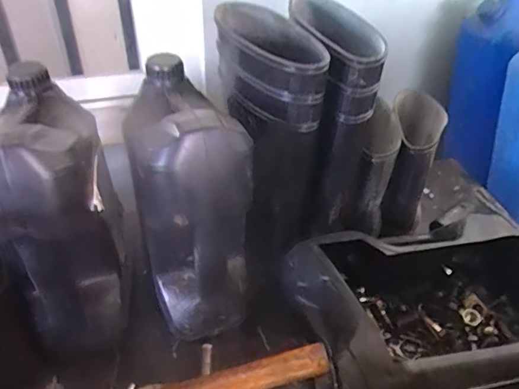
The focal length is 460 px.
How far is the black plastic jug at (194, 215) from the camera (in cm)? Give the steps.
Edge pixels: (171, 53), (223, 331)
True size ≈ 33.5 cm
Size in pixels = √((223 - 171)² + (331 - 53)²) = 283 px
Depth = focal length × true size / size in pixels = 460 × 33.5 / 283 = 54.5 cm
